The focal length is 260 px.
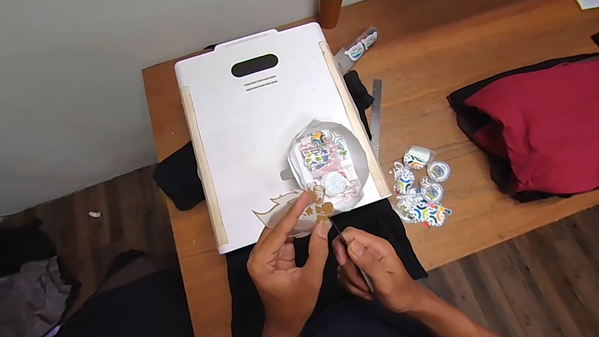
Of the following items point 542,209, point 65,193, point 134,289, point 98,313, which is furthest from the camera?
point 65,193

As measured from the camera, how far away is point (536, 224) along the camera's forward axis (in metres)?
0.705

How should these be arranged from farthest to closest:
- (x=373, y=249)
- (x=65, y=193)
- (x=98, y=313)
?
(x=65, y=193), (x=98, y=313), (x=373, y=249)

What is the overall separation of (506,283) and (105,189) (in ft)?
7.777

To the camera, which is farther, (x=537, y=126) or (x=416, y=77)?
(x=416, y=77)

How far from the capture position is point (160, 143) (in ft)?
2.603

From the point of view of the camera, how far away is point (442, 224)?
0.713m

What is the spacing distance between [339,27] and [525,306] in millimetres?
1665

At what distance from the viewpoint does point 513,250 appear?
4.669 ft

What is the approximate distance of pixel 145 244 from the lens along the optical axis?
1537 mm

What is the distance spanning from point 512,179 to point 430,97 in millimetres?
326

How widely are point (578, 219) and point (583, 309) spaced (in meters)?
0.467

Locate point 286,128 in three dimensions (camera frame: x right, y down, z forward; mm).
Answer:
(-30, -98, 627)

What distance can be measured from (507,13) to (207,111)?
3.493ft

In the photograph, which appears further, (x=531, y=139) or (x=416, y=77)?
(x=416, y=77)

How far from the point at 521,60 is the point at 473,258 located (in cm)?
104.1

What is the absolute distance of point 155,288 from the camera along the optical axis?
4.531 feet

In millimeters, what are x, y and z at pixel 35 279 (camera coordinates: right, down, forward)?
(-1439, 605, 1406)

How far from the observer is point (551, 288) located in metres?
1.380

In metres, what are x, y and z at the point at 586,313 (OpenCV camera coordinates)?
(1.496, 0.755, 1.345)

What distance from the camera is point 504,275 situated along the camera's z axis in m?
1.390

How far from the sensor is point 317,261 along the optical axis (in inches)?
10.49
